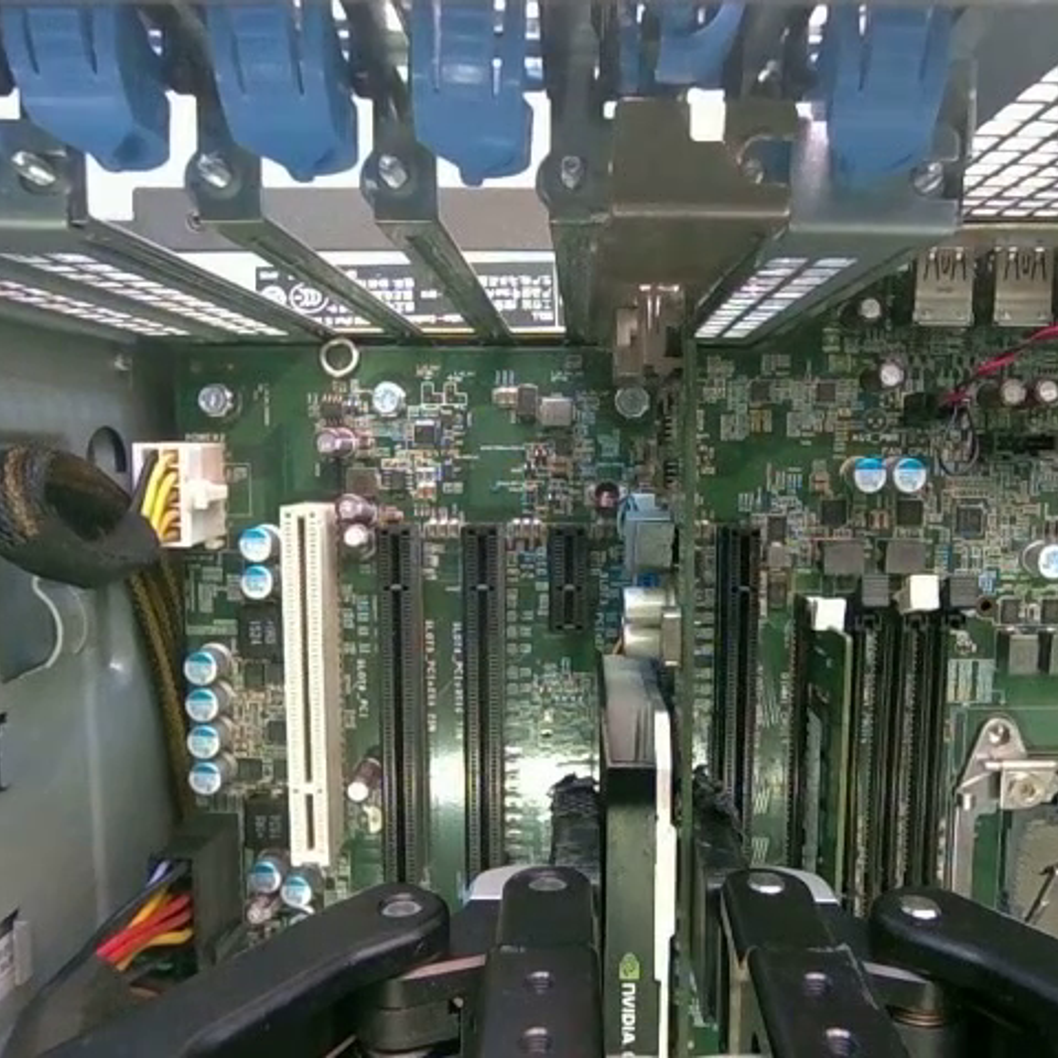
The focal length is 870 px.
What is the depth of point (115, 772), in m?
0.20
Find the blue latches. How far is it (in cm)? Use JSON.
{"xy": [283, 91], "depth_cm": 8.4}
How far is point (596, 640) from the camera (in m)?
0.21
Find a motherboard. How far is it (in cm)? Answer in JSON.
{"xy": [505, 461], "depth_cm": 21.0}
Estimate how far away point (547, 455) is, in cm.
21.0
